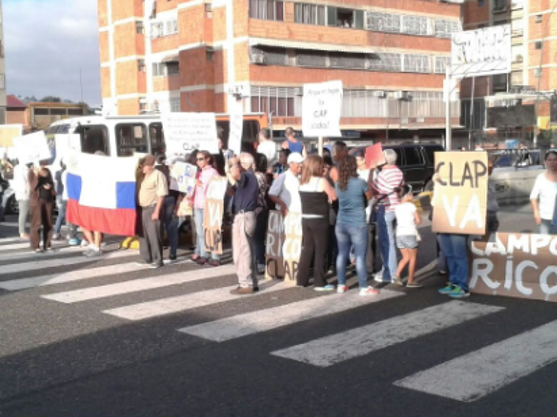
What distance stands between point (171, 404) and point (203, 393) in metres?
0.34

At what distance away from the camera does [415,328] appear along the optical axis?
26.3 ft

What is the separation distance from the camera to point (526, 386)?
6100 mm

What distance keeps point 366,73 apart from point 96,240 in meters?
44.8

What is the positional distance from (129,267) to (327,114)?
4.50 m

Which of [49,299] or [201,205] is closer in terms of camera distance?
[49,299]

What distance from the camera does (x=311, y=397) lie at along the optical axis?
578 centimetres

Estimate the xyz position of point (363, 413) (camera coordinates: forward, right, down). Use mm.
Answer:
(5433, 621, 1497)

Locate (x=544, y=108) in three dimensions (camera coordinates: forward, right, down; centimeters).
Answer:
(7018, 2461, -924)

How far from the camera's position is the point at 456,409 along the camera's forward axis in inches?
219

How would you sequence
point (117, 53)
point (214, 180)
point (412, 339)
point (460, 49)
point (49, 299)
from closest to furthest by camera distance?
point (412, 339)
point (49, 299)
point (214, 180)
point (460, 49)
point (117, 53)

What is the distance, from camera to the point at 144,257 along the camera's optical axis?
12134 millimetres

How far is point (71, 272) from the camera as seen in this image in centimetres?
1151

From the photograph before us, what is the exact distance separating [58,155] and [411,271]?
30.3 ft

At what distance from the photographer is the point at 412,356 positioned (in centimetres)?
692

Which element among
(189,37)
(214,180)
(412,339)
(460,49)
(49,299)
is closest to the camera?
(412,339)

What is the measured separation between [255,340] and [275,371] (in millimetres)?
1078

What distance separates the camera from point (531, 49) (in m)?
76.0

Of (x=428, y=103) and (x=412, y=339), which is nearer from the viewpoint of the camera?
(x=412, y=339)

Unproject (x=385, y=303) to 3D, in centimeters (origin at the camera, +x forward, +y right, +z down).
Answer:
(926, 133, 119)

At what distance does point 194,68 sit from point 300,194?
44.0 m

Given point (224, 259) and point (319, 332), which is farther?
point (224, 259)

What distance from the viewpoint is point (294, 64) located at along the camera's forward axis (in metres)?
51.6
